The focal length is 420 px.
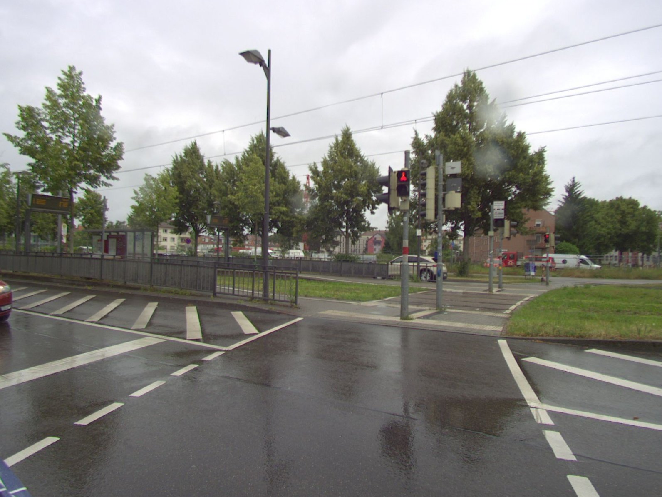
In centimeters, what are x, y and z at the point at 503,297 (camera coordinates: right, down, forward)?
(609, 169, 1499)

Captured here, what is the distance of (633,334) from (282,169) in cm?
3665

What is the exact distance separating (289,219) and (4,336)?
3213cm

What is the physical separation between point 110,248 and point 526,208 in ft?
110

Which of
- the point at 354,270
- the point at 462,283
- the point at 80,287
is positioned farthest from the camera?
the point at 462,283

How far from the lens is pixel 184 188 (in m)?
44.2

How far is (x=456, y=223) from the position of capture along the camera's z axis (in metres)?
31.4

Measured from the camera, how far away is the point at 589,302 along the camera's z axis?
1315cm

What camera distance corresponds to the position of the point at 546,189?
29.9 meters

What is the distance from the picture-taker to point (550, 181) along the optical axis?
30.2 metres

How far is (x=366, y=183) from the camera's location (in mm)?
35162

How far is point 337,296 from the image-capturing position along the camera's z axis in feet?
45.2

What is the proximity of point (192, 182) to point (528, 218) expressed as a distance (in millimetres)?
31965

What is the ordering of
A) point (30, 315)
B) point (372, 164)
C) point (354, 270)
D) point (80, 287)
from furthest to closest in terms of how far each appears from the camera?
point (372, 164), point (354, 270), point (80, 287), point (30, 315)

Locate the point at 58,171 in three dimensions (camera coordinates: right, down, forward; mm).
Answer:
(-10246, -2820, 15187)

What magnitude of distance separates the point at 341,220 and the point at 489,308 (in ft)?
87.4

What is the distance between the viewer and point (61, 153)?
49.8ft

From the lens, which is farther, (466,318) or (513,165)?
(513,165)

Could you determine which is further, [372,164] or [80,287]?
[372,164]

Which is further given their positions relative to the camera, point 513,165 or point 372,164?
point 372,164

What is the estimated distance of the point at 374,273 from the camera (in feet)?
74.3

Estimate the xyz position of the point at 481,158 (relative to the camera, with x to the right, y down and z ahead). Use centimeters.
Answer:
(1037, -603, 2911)

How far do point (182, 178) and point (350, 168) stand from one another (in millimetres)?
20175
